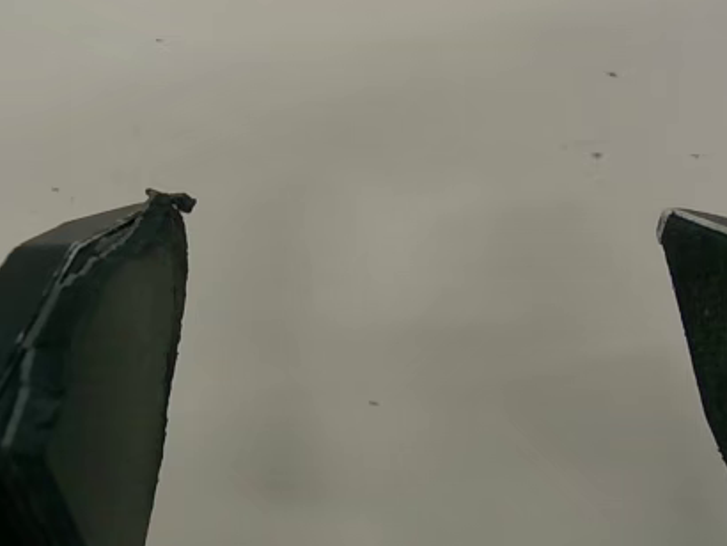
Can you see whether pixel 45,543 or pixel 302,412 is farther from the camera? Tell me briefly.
Pixel 302,412, by depth.
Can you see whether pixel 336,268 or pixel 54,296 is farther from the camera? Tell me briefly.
Pixel 336,268, by depth.
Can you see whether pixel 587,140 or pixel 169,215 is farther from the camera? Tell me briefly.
Pixel 587,140, by depth.
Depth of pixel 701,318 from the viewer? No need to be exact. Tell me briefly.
88 millimeters or so.
